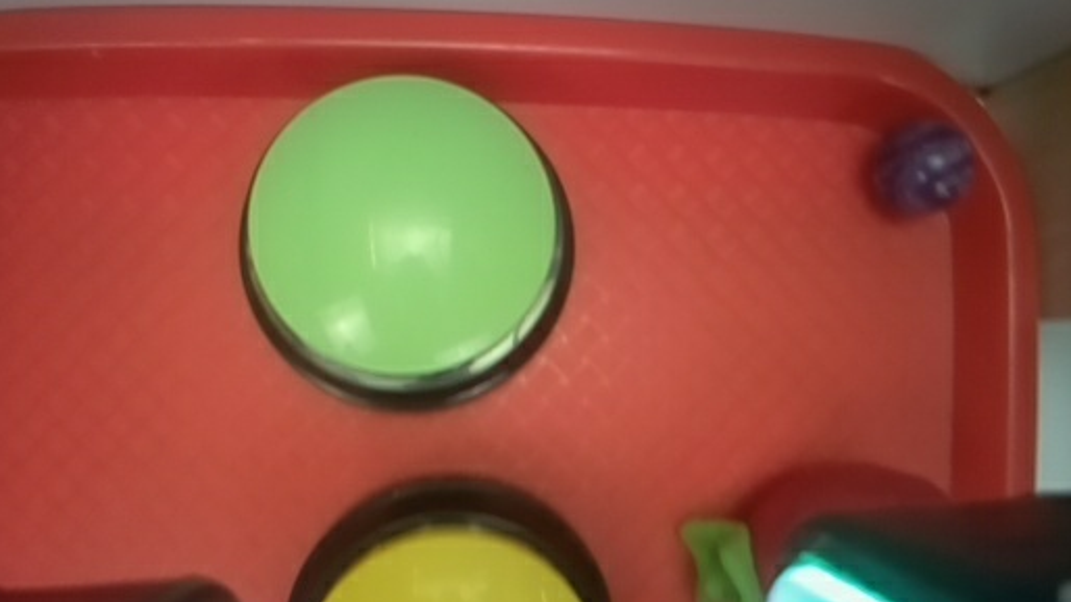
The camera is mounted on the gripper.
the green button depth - 0.15 m
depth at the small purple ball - 0.18 m
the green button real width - 0.07 m
